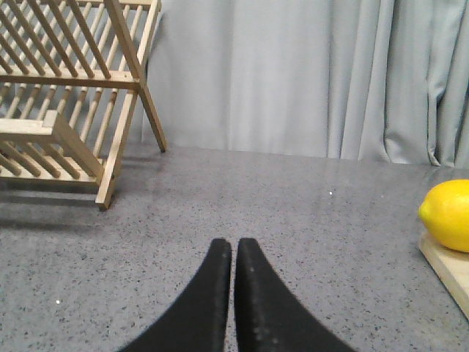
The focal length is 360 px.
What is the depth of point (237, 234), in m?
0.382
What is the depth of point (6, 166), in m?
0.389
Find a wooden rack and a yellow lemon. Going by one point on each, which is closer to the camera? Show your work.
Wooden rack: at (70, 82), depth ≈ 48.9 cm
Yellow lemon: at (443, 210), depth ≈ 30.7 cm
Compare the depths: 30.7 < 48.9
Closer to the camera: yellow lemon
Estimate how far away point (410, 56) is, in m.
0.627
